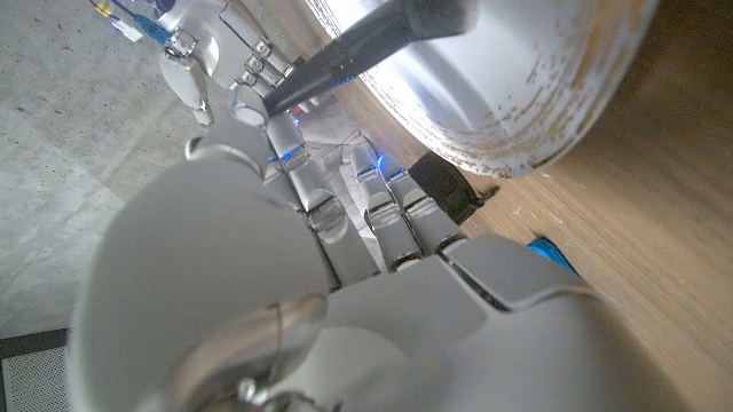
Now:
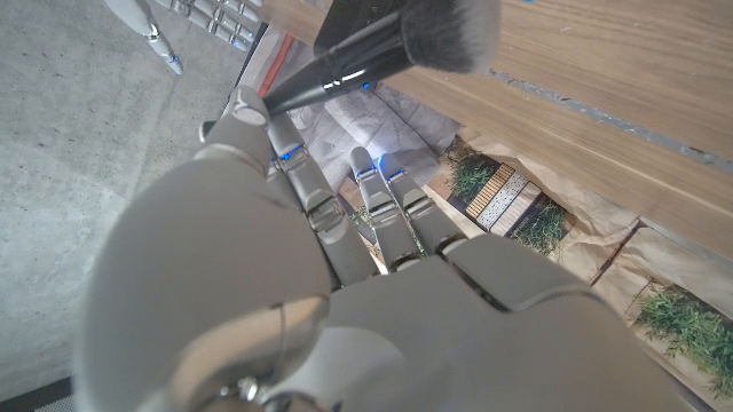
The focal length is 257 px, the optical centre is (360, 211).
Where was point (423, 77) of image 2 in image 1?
hidden
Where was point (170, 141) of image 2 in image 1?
[167, 136]
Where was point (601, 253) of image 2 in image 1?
out of view
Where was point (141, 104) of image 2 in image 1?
[149, 96]
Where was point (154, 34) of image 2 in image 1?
[201, 108]
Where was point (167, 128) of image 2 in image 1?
[169, 124]
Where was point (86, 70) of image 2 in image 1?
[101, 51]
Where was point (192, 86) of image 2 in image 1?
[210, 93]
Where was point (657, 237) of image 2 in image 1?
out of view
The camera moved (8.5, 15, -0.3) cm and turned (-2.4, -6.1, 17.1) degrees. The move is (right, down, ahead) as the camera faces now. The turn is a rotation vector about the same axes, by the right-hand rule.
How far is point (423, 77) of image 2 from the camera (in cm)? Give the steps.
In image 1: hidden, so can't triangulate
Estimated depth ≈ 46.1 cm
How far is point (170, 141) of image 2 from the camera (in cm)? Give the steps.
In image 1: (167, 136)
Lens distortion: small
Corrected for the turn = (167, 136) rotated by (2.4, 6.1, -17.1) degrees = (191, 183)
Shift in y = 183 - 141 = 42 px
Pixels from centre = 183 - 211 = -28 px
Depth = (focal length · move down - pixels from centre · move ahead) / shift = (257 · 15 - (-28) · (-0.3)) / 42 = (3855 - 8.4) / 42 = 3846.6 / 42 = 91.6 cm
